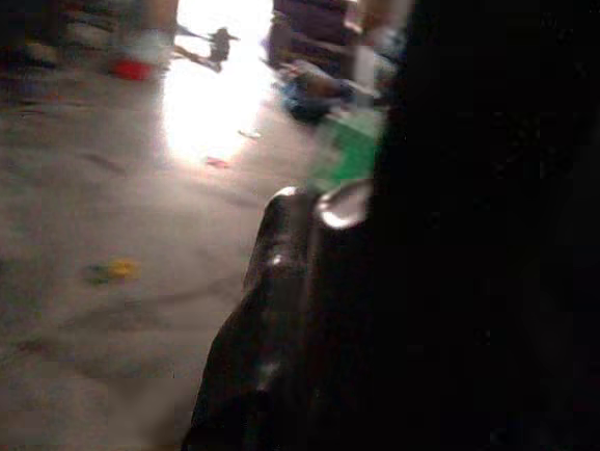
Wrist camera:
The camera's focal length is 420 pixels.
quick q: the surface at x=509, y=18 farther from cam than the surface at x=15, y=345?
no
From this vantage point, how far off is the surface at x=23, y=338 in mm? Number only.
940
From the camera, how far is the surface at x=44, y=370 in mm? Number only.
896
The surface at x=509, y=18 from the surface at x=76, y=357, distance in mm? Number only.
1059
Guess how far the surface at x=76, y=357 is from the lens. Give it in mm. Number only.
932
Find the depth of the surface at x=54, y=360. Give it in mm. Number only.
918
In the actual world, the surface at x=15, y=345 is how far from the surface at x=23, y=338 in mm? Number only.
21
100 mm: is the surface at x=458, y=78 farther than that from the camera?
no
